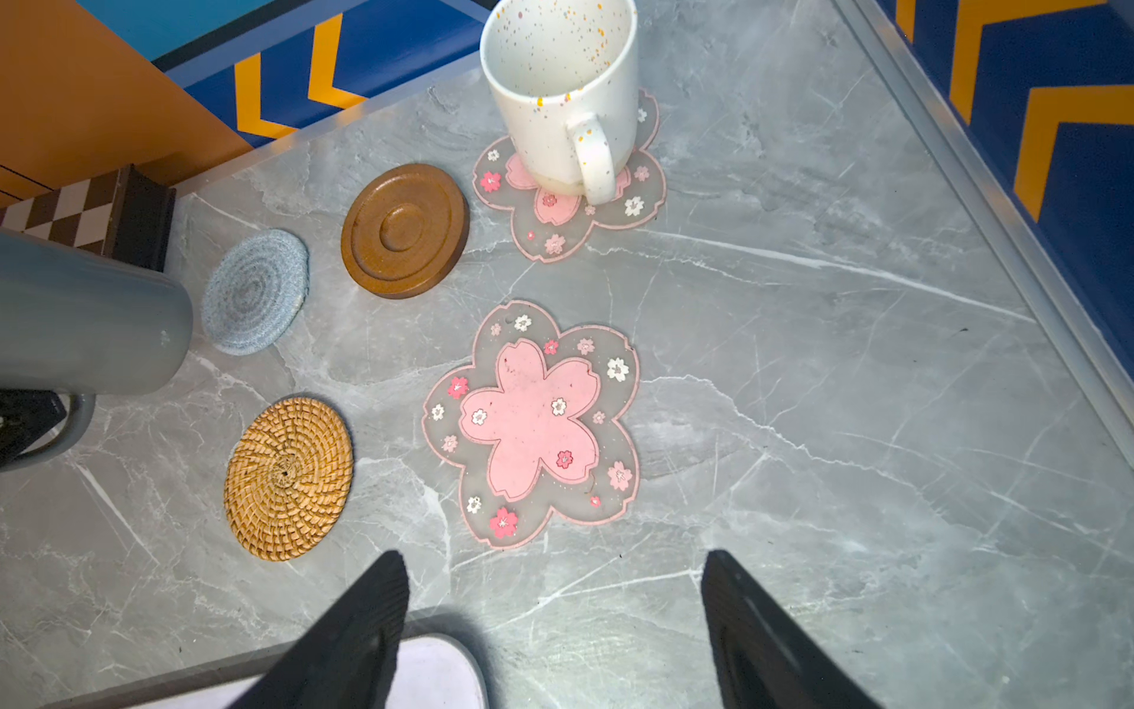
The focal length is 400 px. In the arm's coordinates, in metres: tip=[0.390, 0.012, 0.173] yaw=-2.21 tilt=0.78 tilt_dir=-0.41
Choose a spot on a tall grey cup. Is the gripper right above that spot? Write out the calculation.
Tall grey cup: at (85, 318)
Going straight down, the gripper lands at: (614, 513)
Error right in the picture ≈ -0.273 m
Error up in the picture ≈ 0.094 m
Picture right, in the arm's axes = (cos(yaw), sin(yaw)) = (cos(-2.21), sin(-2.21)) = (-0.597, -0.803)
Picture up, in the arm's axes = (-sin(yaw), cos(yaw)) = (0.803, -0.597)
Move = error right · picture right + error up · picture up = -0.273 · (-0.597, -0.803) + 0.094 · (0.803, -0.597) = (0.238, 0.163) m
New position = tip + move = (0.390, 0.012) + (0.238, 0.163) = (0.628, 0.175) m
Distance to move = √(0.238² + 0.163²) = 0.288 m
Lined up (within 0.02 m)? 0.288 ≥ 0.02, so no
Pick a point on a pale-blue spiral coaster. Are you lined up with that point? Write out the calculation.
Pale-blue spiral coaster: at (254, 292)
Going straight down, the gripper lands at: (614, 513)
Error right in the picture ≈ -0.301 m
Error up in the picture ≈ 0.158 m
Picture right, in the arm's axes = (cos(yaw), sin(yaw)) = (cos(-2.21), sin(-2.21)) = (-0.597, -0.803)
Picture up, in the arm's axes = (-sin(yaw), cos(yaw)) = (0.803, -0.597)
Move = error right · picture right + error up · picture up = -0.301 · (-0.597, -0.803) + 0.158 · (0.803, -0.597) = (0.307, 0.147) m
New position = tip + move = (0.390, 0.012) + (0.307, 0.147) = (0.697, 0.159) m
Distance to move = √(0.307² + 0.147²) = 0.340 m
Lined up (within 0.02 m)? 0.340 ≥ 0.02, so no
